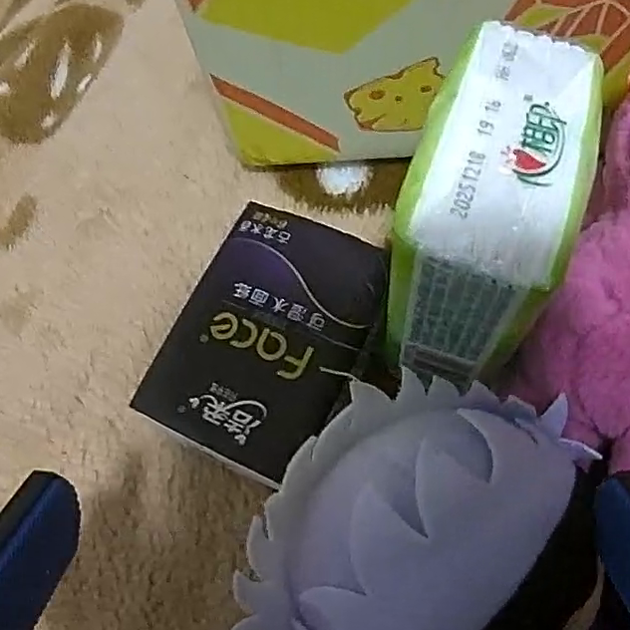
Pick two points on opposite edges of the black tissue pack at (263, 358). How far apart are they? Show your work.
Real size ≈ 6.2 cm
Edge pixels: (209, 452), (338, 230)
Apparent size = √((338 − 209)² + (452 − 230)²) = 257 px
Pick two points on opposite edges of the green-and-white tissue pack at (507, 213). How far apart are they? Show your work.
Real size ≈ 2.8 cm
Edge pixels: (405, 179), (576, 236)
Apparent size = √((576 − 405)² + (236 − 179)²) = 180 px
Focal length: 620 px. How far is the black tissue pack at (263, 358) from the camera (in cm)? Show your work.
Depth = focal length × real size ÷ apparent size = 620 × 6.2 ÷ 257 = 15.0 cm
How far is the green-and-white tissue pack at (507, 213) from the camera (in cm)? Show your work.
Depth = focal length × real size ÷ apparent size = 620 × 2.8 ÷ 180 = 9.6 cm
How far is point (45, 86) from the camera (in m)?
0.251
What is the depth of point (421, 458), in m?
0.099
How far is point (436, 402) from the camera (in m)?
0.114
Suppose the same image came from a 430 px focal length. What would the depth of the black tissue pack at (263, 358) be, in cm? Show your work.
Depth = focal length × real size ÷ apparent size = 430 × 6.2 ÷ 257 = 10.4 cm
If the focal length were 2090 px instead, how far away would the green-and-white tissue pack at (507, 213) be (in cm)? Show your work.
Depth = focal length × real size ÷ apparent size = 2090 × 2.8 ÷ 180 = 32.5 cm
